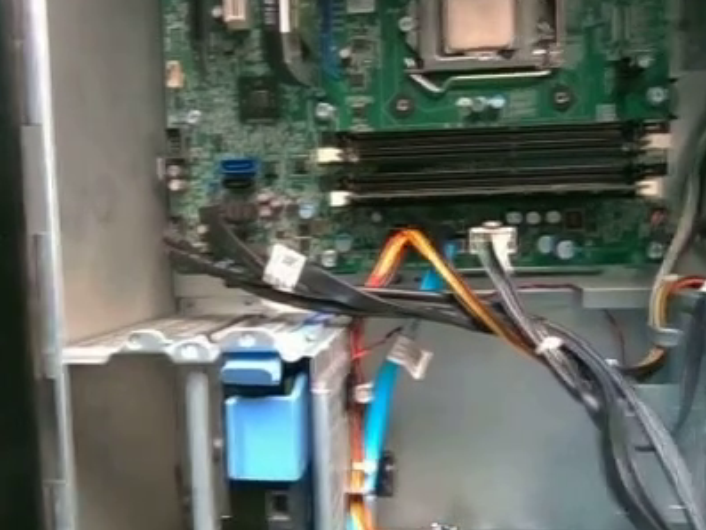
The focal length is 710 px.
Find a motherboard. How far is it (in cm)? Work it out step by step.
Pixel: (411, 43)
Opposite edges: (166, 67), (669, 67)
Size in pixels = 669 - 166 = 503 px
Real size ≈ 24.2 cm
Distance from the camera = focal length · real size / size in pixels = 710 · 24.2 / 503 = 34.2 cm
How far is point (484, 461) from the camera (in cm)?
37.2
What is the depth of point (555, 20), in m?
0.33
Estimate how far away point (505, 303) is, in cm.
29.2
